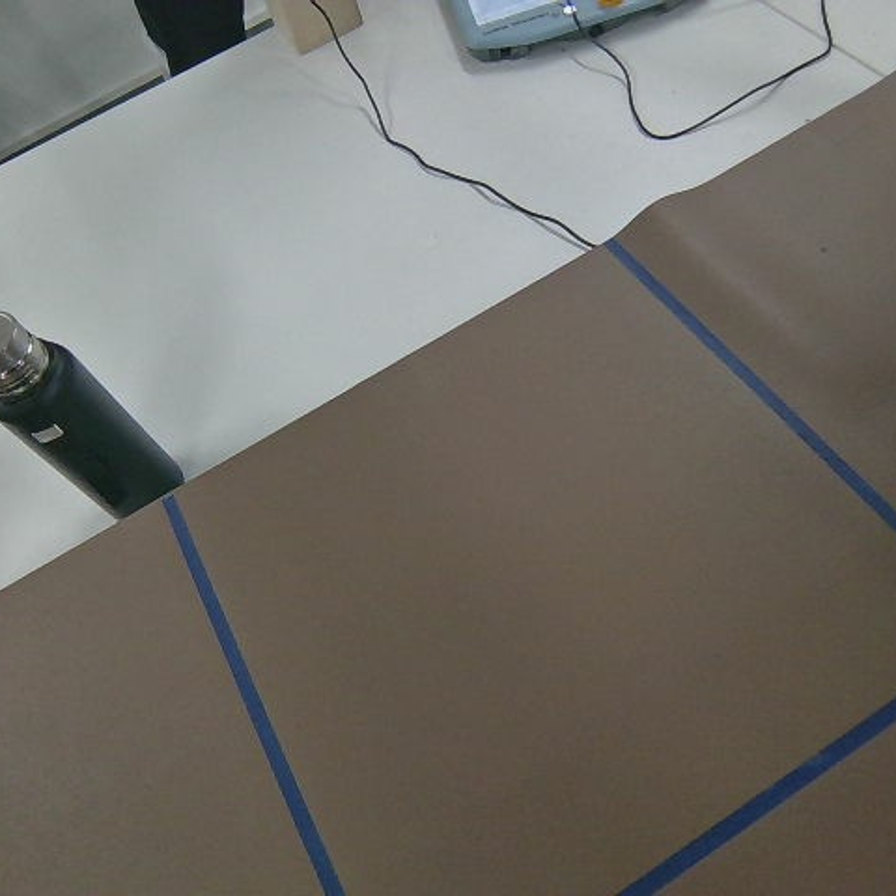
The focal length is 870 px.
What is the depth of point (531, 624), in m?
0.549
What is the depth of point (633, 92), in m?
0.956
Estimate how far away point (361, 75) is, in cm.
105.6
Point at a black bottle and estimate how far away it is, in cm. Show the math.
Location: (36, 387)
Edge pixels: (30, 447), (96, 381)
Size in the image = sqrt((96 - 30)**2 + (447 - 381)**2) = 93 px
True size ~ 6.6 cm
Distance = focal length * true size / size in the image = 870 * 6.6 / 93 = 61.7 cm
